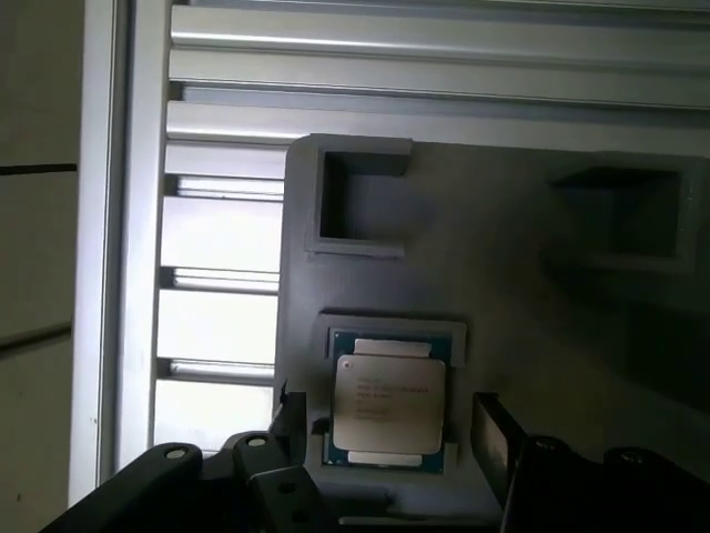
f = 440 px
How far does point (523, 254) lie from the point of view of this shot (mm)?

179 mm

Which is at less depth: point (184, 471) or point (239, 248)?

point (184, 471)

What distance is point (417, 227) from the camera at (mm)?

179 mm

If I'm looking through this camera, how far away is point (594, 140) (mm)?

182 mm

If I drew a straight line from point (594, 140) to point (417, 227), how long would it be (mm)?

83 mm

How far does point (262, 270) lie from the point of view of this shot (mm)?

188 mm

